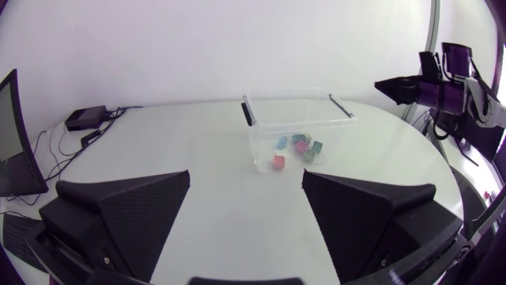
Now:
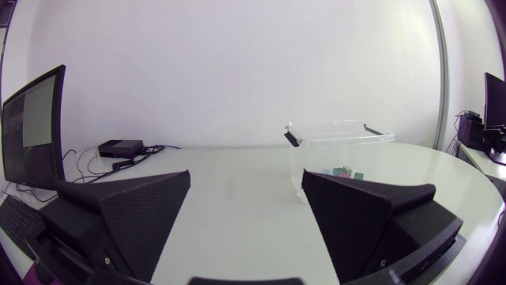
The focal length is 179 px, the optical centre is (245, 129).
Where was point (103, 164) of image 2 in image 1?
[73, 140]
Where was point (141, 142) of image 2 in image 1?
[104, 107]
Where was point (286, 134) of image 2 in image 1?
[243, 106]
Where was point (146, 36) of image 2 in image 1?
out of view
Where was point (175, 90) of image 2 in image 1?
[131, 50]
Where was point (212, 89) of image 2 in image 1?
[169, 44]
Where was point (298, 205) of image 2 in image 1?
[254, 175]
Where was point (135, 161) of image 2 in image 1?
[101, 130]
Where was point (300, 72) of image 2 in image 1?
[266, 25]
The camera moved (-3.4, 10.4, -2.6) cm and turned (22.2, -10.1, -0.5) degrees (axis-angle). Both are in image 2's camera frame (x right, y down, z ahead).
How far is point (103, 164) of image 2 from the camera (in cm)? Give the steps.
Match in image 1: (73, 140)
Lens distortion: too large to triangulate
Depth ≈ 62.1 cm
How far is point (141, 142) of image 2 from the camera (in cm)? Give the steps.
Match in image 1: (104, 107)
Lens distortion: too large to triangulate
Depth ≈ 76.9 cm
